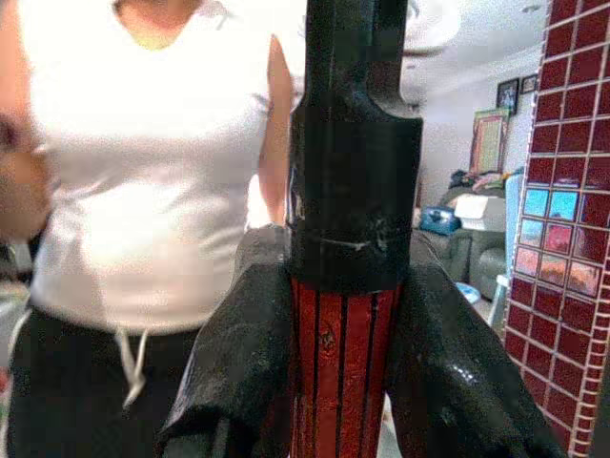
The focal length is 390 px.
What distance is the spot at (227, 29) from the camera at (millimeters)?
538 mm

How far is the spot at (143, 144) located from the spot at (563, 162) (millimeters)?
593 mm

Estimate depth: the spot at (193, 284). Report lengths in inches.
21.5 in

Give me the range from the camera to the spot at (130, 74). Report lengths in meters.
0.488 m

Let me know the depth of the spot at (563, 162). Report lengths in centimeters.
56.6 cm

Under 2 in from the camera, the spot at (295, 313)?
No

